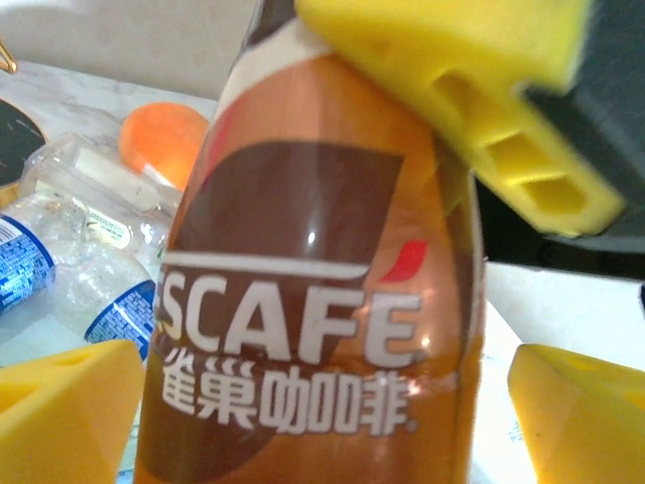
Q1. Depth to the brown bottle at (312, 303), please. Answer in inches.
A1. 2.2

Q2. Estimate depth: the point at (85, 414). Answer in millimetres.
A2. 73

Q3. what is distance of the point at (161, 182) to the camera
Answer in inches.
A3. 13.8

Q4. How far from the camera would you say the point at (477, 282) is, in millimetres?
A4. 67

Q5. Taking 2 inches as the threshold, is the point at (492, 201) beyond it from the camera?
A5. Yes

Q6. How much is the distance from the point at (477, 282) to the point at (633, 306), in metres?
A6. 0.635

